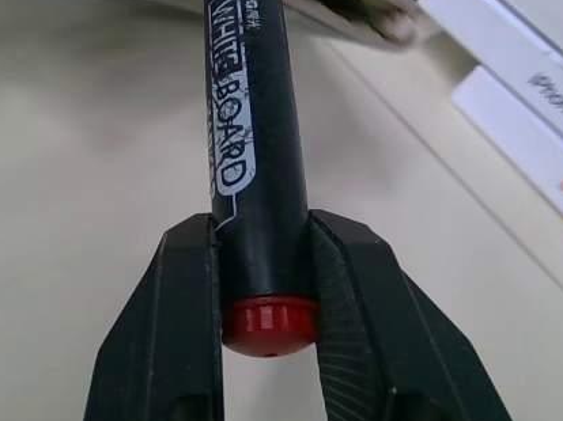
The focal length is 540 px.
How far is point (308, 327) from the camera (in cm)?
8.2
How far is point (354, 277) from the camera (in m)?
0.071
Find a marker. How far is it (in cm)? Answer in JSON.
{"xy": [256, 159], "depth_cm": 9.5}
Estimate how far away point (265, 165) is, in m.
0.094
